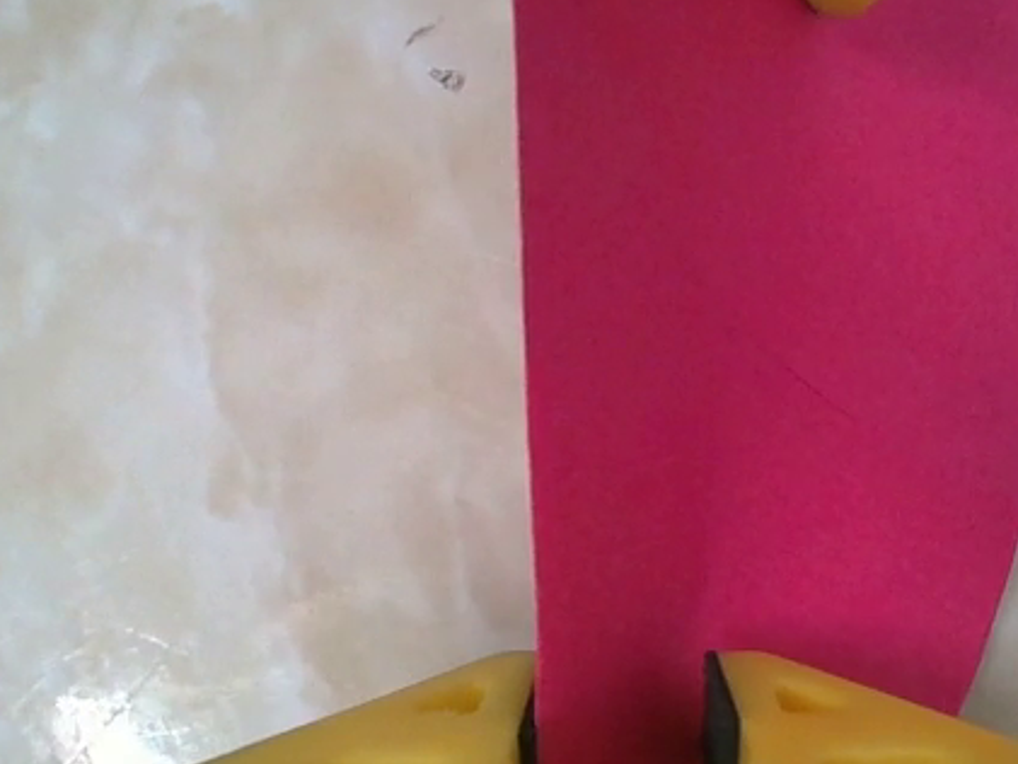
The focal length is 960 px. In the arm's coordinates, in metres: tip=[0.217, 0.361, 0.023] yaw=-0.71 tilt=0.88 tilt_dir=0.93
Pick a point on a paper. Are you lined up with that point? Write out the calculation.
Paper: at (816, 238)
Spot straight below the gripper: (633, 698)
Error right in the picture ≈ 0.022 m
Error up in the picture ≈ 0.054 m
Picture right, in the arm's axes = (cos(yaw), sin(yaw)) = (cos(-0.71), sin(-0.71)) = (0.758, -0.652)
Picture up, in the arm's axes = (-sin(yaw), cos(yaw)) = (0.652, 0.758)
Move = error right × picture right + error up × picture up = 0.022 × (0.758, -0.652) + 0.054 × (0.652, 0.758) = (0.052, 0.027) m
Target = tip + move = (0.217, 0.361) + (0.052, 0.027) = (0.269, 0.388) m
Distance to move = √(0.052² + 0.027²) = 0.059 m
Lined up (within 0.02 m)? 0.059 ≥ 0.02, so no
